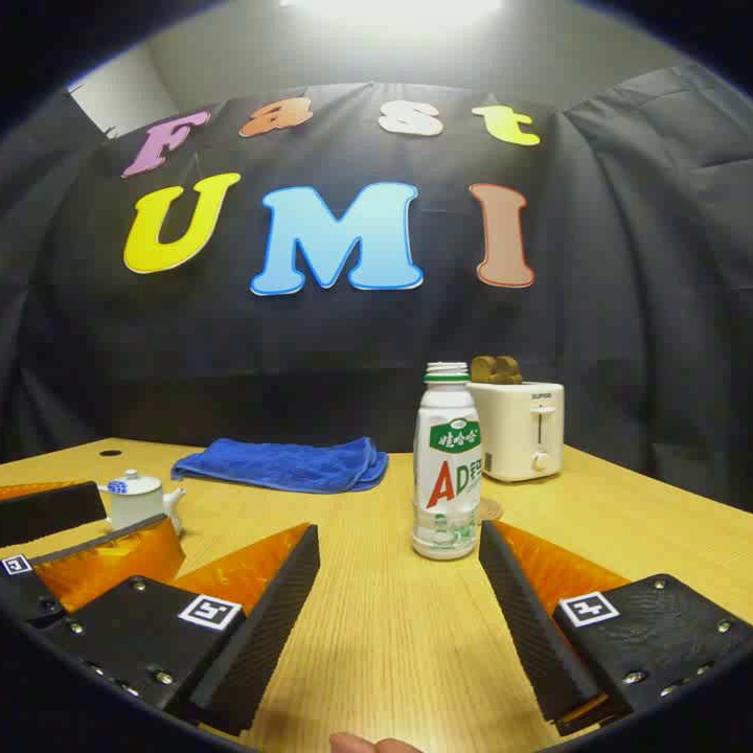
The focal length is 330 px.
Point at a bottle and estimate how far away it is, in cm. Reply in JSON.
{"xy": [445, 529], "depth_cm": 26.9}
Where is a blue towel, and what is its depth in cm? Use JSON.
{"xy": [338, 469], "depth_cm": 49.2}
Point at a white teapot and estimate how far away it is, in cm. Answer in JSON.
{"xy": [138, 500], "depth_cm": 23.1}
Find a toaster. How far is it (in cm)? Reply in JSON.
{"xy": [519, 409], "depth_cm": 45.2}
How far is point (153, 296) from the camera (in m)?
0.601
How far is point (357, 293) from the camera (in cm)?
64.1
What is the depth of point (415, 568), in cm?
26.0
